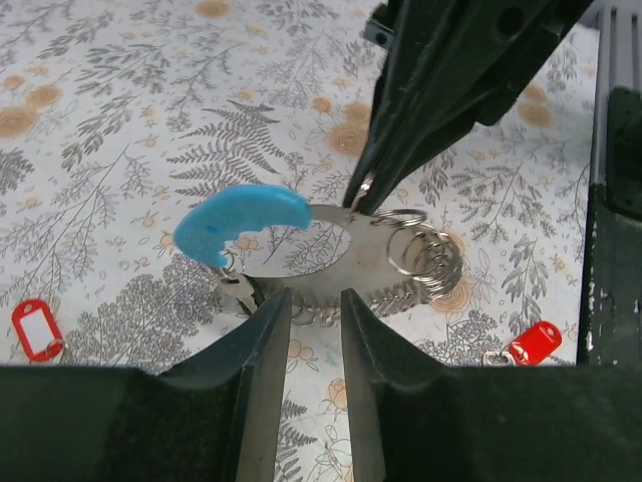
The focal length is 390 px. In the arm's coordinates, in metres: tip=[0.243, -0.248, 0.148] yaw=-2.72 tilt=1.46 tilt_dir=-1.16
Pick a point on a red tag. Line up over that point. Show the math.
Red tag: at (32, 316)
Spot straight below the gripper: (297, 385)
Error right in the picture ≈ -0.182 m
Error up in the picture ≈ 0.040 m
Picture right, in the arm's axes = (cos(yaw), sin(yaw)) = (cos(-2.72), sin(-2.72)) = (-0.912, -0.409)
Picture up, in the arm's axes = (-sin(yaw), cos(yaw)) = (0.409, -0.912)
Move = error right × picture right + error up × picture up = -0.182 × (-0.912, -0.409) + 0.040 × (0.409, -0.912) = (0.182, 0.038) m
Target = tip + move = (0.243, -0.248) + (0.182, 0.038) = (0.425, -0.210) m
Length of the move = √(0.182² + 0.038²) = 0.186 m
Lined up already (within 0.02 m)? 0.186 ≥ 0.02, so no
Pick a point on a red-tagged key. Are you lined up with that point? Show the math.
Red-tagged key: at (536, 343)
Spot straight below the gripper: (297, 385)
Error right in the picture ≈ 0.177 m
Error up in the picture ≈ 0.031 m
Picture right, in the arm's axes = (cos(yaw), sin(yaw)) = (cos(-2.72), sin(-2.72)) = (-0.912, -0.409)
Picture up, in the arm's axes = (-sin(yaw), cos(yaw)) = (0.409, -0.912)
Move = error right × picture right + error up × picture up = 0.177 × (-0.912, -0.409) + 0.031 × (0.409, -0.912) = (-0.149, -0.101) m
Target = tip + move = (0.243, -0.248) + (-0.149, -0.101) = (0.094, -0.349) m
Length of the move = √((-0.149)² + (-0.101)²) = 0.180 m
Lined up (within 0.02 m)? 0.180 ≥ 0.02, so no
